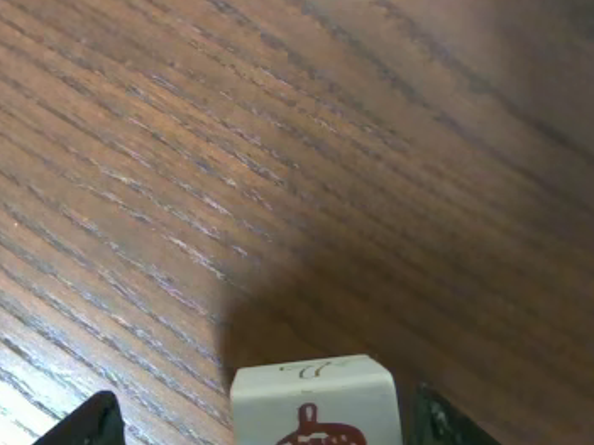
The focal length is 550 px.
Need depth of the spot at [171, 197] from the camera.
13.2 centimeters

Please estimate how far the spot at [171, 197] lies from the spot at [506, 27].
9.3 centimeters

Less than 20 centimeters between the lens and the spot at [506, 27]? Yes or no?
yes

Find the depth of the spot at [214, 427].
12.7 centimeters

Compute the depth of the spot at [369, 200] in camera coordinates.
13.5 centimeters

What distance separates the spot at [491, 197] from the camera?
13.6 centimeters

